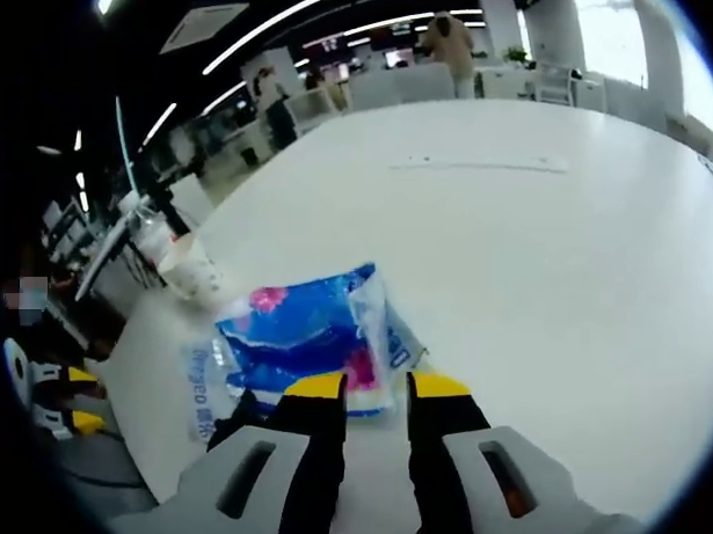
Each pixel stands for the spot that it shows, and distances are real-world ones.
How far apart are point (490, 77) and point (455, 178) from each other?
292.1cm

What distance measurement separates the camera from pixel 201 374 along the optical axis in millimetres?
177

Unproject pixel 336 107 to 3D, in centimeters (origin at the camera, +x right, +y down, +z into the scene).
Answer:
(-21.1, -158.3, 206.5)

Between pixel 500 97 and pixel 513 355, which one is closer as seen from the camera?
pixel 513 355

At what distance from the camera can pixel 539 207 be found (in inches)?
8.41

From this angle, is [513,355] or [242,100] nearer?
[513,355]

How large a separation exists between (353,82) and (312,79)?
283.3 centimetres

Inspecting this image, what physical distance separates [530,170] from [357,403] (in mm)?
356

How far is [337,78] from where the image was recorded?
2737mm

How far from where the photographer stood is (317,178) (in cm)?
43.8

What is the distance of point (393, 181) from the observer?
33.9 cm

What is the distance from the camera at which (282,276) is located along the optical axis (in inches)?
10.48

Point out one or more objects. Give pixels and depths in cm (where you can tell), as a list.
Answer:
- cup (193,270): 22.5 cm
- thin strip (479,166): 30.7 cm
- blue packet (305,334)

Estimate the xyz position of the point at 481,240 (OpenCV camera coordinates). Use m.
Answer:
(0.119, -0.025, 0.212)

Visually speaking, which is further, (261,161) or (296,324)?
(261,161)

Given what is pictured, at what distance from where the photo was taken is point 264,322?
173 mm

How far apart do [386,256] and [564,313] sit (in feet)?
0.556

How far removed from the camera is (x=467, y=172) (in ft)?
0.994
